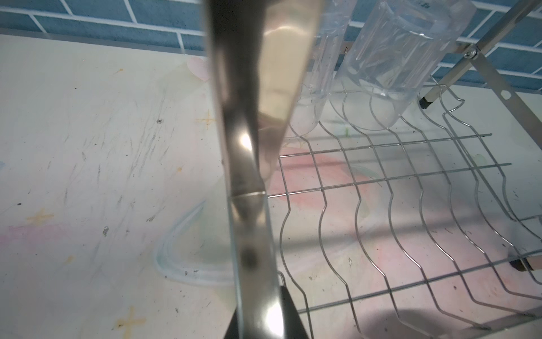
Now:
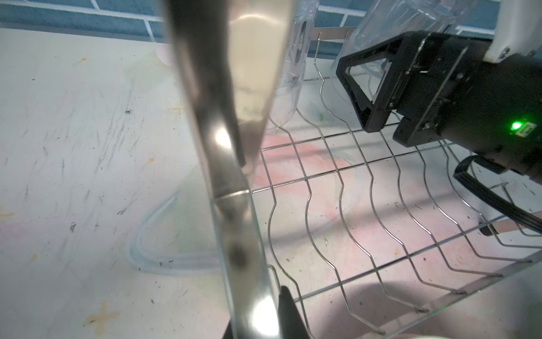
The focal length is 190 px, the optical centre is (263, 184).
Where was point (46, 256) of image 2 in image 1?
[80, 258]
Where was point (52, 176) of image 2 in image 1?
[88, 180]
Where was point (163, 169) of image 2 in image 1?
[191, 179]
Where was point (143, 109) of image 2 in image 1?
[173, 119]
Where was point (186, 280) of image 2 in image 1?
[210, 291]
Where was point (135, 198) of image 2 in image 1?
[163, 206]
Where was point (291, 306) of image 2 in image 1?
on the gripper
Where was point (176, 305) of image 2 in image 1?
[199, 316]
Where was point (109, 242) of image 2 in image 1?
[138, 248]
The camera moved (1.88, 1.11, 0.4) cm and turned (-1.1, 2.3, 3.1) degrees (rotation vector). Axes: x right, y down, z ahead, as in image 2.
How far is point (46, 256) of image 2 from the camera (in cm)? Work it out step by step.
Same point in image 1: (80, 258)
Lens distortion: small, but non-square pixels can throw off triangulation
Depth ~ 17.2 cm
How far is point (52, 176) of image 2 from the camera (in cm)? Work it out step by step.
Same point in image 1: (88, 180)
Lens distortion: small
Without the rotation = (88, 180) rotated by (1.1, -2.3, -3.1) degrees = (73, 186)
Parallax in x = 73 - 52 = 21 px
Pixels from centre = 73 - 263 = -190 px
Depth = (focal length * move right - pixels from centre * move ahead) / parallax = (190 * 1.88 - (-190) * 0.4) / 21 = (357.2 - (-76)) / 21 = 433.2 / 21 = 20.6 cm
